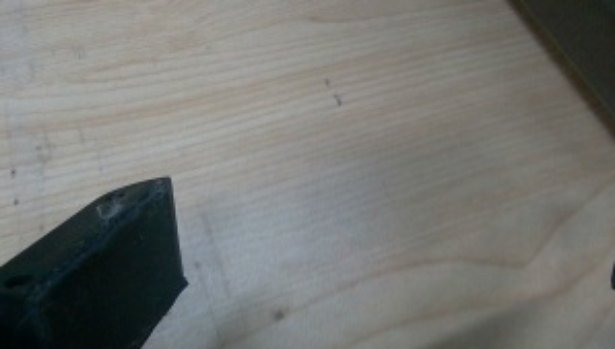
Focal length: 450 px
- the spot at (275, 127) distance from viewpoint: 0.143 meters
- distance between the spot at (164, 238) and the spot at (131, 298): 0.012 meters
- greater camera distance (the spot at (446, 129), the spot at (131, 298)): the spot at (446, 129)
- the spot at (467, 93) or the spot at (164, 238) nearer camera: the spot at (164, 238)
- the spot at (609, 108) depth value: 0.140 meters
